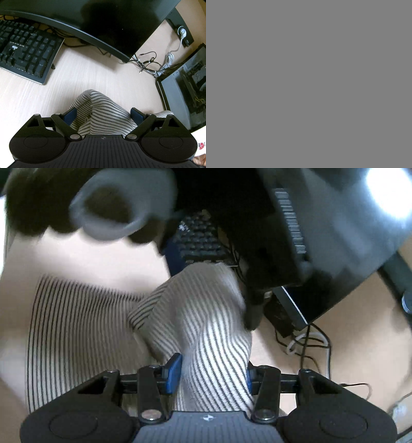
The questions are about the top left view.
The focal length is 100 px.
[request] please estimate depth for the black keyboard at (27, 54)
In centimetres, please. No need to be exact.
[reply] 15cm
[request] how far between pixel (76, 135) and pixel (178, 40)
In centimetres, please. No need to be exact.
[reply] 57cm
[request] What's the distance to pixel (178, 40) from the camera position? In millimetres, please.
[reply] 352mm
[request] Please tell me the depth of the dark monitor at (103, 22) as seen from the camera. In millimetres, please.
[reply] 167mm
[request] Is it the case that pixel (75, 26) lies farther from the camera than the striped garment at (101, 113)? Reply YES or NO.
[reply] YES
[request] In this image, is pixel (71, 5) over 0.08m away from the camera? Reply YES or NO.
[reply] YES
